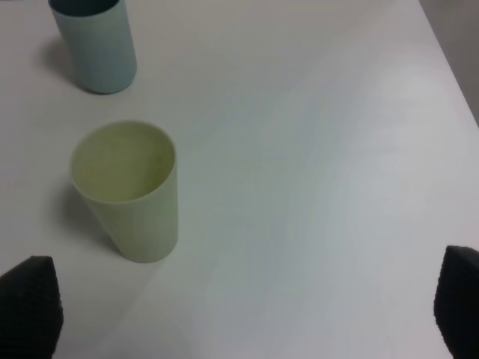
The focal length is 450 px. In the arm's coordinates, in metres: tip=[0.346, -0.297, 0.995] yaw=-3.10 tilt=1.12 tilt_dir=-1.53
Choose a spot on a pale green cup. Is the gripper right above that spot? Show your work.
Pale green cup: at (128, 191)
Where the gripper would land: below the image
Error right in the image ~ -0.087 m
Error up in the image ~ 0.192 m
Image right, in the arm's axes = (cos(yaw), sin(yaw)) = (cos(-3.10), sin(-3.10)) = (-0.999, -0.042)
Image up, in the arm's axes = (-sin(yaw), cos(yaw)) = (0.042, -0.999)
Move = error right * image right + error up * image up = -0.087 * (-0.999, -0.042) + 0.192 * (0.042, -0.999) = (0.095, -0.188) m
New position = tip + move = (0.346, -0.297) + (0.095, -0.188) = (0.441, -0.485) m
Distance to move = sqrt(0.095**2 + (-0.188)**2) = 0.211 m
Lined up (within 0.02 m)? 0.211 >= 0.02, so no
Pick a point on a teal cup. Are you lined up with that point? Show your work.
Teal cup: at (93, 41)
Where the gripper would land: below the image
Error right in the image ~ -0.133 m
Error up in the image ~ 0.339 m
Image right, in the arm's axes = (cos(yaw), sin(yaw)) = (cos(-3.10), sin(-3.10)) = (-0.999, -0.042)
Image up, in the arm's axes = (-sin(yaw), cos(yaw)) = (0.042, -0.999)
Move = error right * image right + error up * image up = -0.133 * (-0.999, -0.042) + 0.339 * (0.042, -0.999) = (0.147, -0.333) m
New position = tip + move = (0.346, -0.297) + (0.147, -0.333) = (0.493, -0.630) m
Distance to move = sqrt(0.147**2 + (-0.333)**2) = 0.364 m
Lined up (within 0.02 m)? 0.364 >= 0.02, so no
